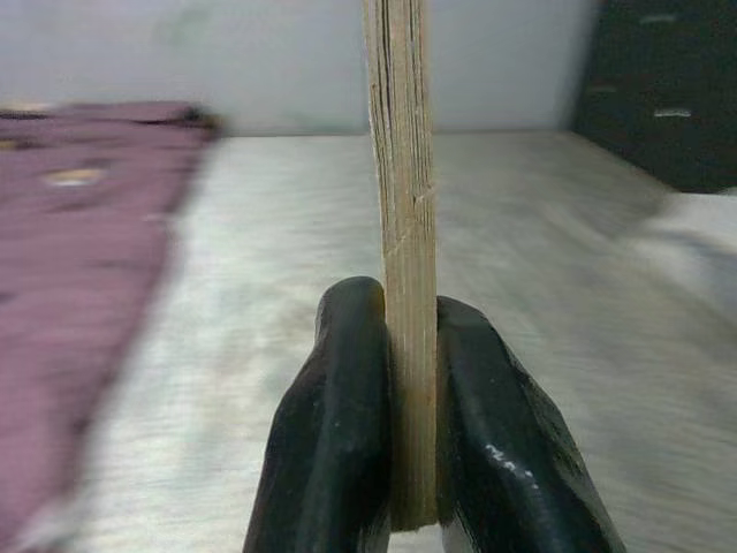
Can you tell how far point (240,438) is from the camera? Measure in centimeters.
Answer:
49.6
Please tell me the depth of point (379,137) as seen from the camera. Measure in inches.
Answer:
3.0
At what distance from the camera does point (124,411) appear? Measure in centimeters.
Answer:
52.1
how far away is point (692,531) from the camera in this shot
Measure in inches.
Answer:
16.7
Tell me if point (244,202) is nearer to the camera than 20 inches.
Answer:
Nope.
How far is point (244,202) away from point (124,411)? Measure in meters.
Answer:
0.547
